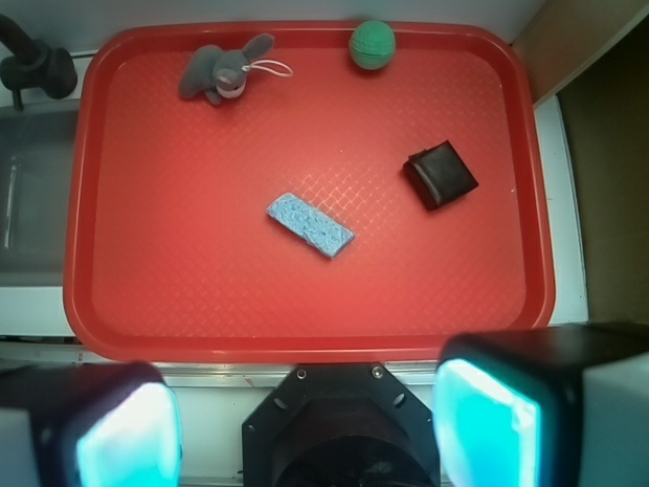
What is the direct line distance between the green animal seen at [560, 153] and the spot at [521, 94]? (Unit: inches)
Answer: I don't see the green animal anywhere in the frame.
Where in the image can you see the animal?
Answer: [225, 69]
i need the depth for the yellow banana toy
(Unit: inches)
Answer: No yellow banana toy in view, so I can't say.
